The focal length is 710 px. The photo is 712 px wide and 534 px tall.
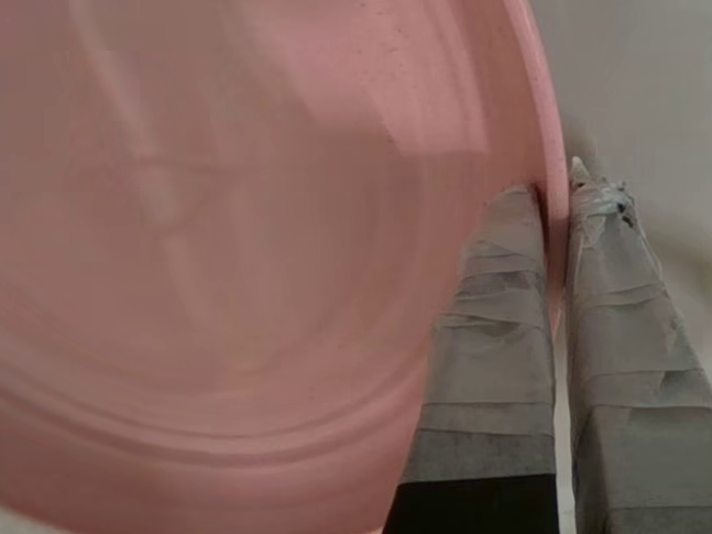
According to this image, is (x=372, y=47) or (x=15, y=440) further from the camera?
(x=15, y=440)

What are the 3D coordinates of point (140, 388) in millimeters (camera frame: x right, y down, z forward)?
(-61, 35, 223)

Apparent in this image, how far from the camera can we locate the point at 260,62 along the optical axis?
0.611 ft

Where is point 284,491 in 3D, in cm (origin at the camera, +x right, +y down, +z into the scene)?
(-1.7, 5.9, 19.6)

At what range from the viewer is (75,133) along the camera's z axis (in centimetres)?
21.1

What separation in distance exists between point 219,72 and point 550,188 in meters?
0.102

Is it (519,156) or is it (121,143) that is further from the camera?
(121,143)

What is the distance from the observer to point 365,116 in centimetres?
17.8

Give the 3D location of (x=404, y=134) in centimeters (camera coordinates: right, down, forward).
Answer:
(1.2, -3.2, 17.3)

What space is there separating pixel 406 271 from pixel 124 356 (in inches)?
3.60

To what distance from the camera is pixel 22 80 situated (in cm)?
20.7

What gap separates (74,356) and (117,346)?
0.012 meters

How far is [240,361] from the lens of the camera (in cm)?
21.6

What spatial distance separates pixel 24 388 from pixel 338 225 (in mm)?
103

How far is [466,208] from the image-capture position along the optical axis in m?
0.167

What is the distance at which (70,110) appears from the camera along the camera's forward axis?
208 millimetres

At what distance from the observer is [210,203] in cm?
20.7

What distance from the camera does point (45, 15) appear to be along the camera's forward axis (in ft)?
0.648

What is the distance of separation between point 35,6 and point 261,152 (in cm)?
6.7

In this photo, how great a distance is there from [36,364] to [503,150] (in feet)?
0.499
